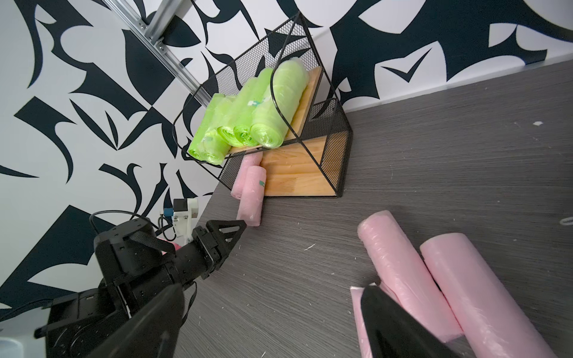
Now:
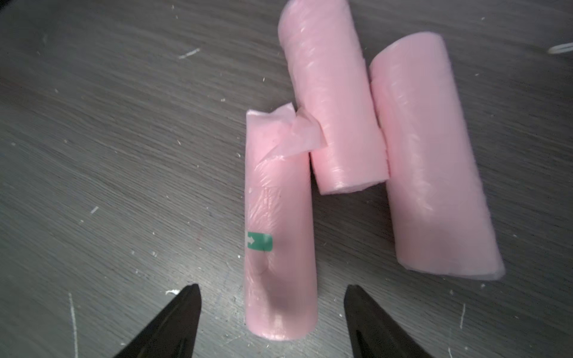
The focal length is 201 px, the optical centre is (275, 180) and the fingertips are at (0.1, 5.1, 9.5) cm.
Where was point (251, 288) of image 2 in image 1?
out of view
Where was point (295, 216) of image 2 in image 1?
out of view
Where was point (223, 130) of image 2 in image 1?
[336, 294]
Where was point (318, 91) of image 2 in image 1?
[390, 272]
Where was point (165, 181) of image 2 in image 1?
[304, 332]
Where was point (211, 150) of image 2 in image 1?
[331, 309]
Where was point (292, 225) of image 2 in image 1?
out of view
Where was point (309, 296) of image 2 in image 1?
out of view
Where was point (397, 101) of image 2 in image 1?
[446, 273]
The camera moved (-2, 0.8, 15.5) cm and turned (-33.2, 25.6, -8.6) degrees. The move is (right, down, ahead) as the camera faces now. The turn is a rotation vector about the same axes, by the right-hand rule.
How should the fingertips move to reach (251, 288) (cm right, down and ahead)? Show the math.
Same point in image 1: out of view, so can't triangulate
Depth by eye ≈ 12.5 cm
Right of the camera ≈ -1.5 cm
Down from the camera ≈ 6.3 cm
Offset = (right, down, depth) - fingertips = (-1.5, 6.3, 12.5) - (0.1, 5.1, 9.5) = (-1.6, 1.2, 3.0) cm
Between the fingers? no
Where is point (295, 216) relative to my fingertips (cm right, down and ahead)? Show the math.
Same point in image 1: out of view, so can't triangulate
Depth by eye ≈ 12.6 cm
Right of the camera ≈ 1.2 cm
Down from the camera ≈ 2.1 cm
Offset = (right, down, depth) - fingertips = (1.2, 2.1, 12.6) - (0.1, 5.1, 9.5) = (1.1, -3.0, 3.1) cm
Between the fingers? no
